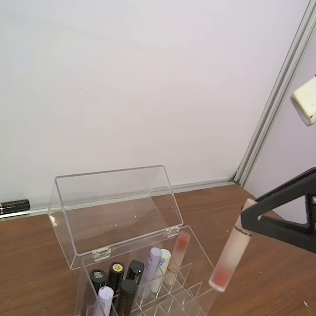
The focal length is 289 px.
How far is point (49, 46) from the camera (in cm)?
42.4
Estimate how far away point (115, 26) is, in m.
0.461
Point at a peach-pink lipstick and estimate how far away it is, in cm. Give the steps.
Position in the image: (228, 261)
Edges: (215, 289), (243, 228)
Apparent size = sqrt((243 - 215)**2 + (289 - 228)**2) = 67 px
Real size ~ 6.6 cm
Distance = focal length * real size / apparent size = 289 * 6.6 / 67 = 28.5 cm
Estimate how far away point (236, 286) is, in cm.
51.3
